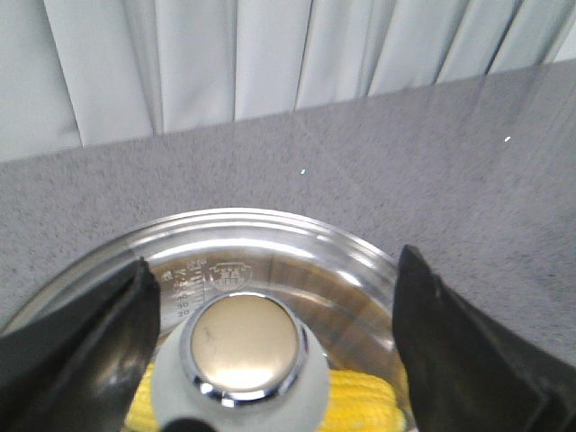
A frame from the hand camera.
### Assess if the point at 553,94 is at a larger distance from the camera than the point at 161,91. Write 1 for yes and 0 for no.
1

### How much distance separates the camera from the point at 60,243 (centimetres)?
42.0 centimeters

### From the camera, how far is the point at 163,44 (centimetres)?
48.1 centimeters

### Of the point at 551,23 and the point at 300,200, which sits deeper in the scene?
the point at 551,23

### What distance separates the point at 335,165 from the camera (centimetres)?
55.2 centimeters

